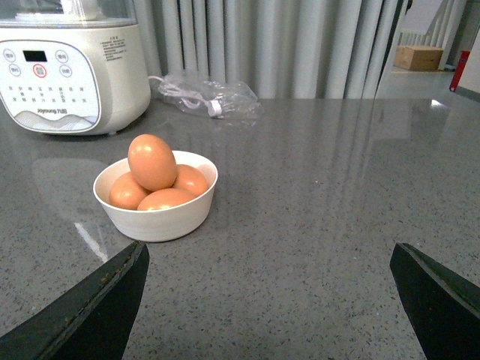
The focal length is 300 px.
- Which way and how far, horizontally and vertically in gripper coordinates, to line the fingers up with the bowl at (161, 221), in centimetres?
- The gripper should go 7.5 centimetres left and 8.4 centimetres down.
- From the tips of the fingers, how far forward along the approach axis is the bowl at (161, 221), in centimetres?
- Still 12.6 centimetres.
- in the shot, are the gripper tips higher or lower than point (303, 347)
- In the shot, the gripper tips appear higher than point (303, 347).
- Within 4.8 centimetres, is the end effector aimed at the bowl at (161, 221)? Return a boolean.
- false
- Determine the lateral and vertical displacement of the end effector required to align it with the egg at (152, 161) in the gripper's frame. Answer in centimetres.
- The in-plane displacement from the gripper axis to the egg at (152, 161) amounts to 8.7 centimetres left and 4.7 centimetres down.
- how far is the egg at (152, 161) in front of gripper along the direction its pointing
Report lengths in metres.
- 0.166 metres or so.
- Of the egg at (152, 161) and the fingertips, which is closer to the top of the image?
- The egg at (152, 161) is nearer the top of the image than the fingertips.
